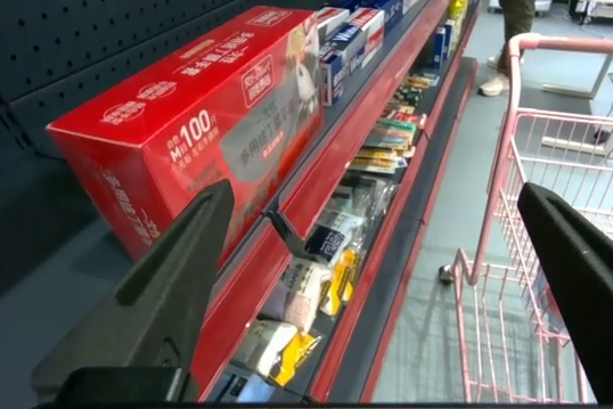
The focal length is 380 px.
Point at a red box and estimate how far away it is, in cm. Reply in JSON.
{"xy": [191, 124], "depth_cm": 21.8}
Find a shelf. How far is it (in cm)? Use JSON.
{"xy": [327, 158], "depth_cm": 39.0}
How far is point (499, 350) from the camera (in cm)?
116.9
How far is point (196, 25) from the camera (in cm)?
59.8
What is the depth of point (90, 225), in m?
0.334
